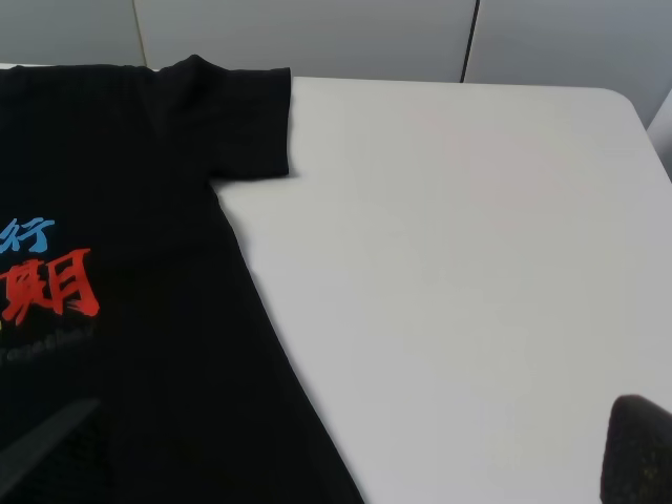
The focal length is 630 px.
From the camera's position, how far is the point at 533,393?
41.6 centimetres

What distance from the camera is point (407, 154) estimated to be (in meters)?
0.58

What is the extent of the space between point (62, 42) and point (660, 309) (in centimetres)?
67.3

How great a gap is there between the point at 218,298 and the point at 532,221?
0.869 feet

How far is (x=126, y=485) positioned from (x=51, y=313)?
0.14 metres

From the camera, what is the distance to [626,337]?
1.473 ft

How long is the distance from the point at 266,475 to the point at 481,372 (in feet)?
0.52

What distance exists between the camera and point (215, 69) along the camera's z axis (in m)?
0.65

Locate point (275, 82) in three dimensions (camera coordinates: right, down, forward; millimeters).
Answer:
(-58, -177, 646)

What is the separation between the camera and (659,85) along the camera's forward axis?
2.536 feet

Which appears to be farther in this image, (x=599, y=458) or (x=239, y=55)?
(x=239, y=55)

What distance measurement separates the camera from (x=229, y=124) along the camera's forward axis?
0.60 m

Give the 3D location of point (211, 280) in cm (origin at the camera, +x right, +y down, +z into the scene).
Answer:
(-9.0, 1.8, 46.7)

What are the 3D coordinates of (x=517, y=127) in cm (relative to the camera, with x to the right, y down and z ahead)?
(17.8, -12.5, 61.5)

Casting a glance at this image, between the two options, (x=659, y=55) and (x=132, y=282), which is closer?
(x=132, y=282)

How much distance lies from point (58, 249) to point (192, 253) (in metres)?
0.10

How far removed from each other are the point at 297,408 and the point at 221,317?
90 mm

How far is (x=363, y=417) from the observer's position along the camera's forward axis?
15.76 inches

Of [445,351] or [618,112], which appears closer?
[445,351]

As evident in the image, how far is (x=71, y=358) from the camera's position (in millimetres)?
421

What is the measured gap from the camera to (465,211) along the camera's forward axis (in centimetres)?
53.2
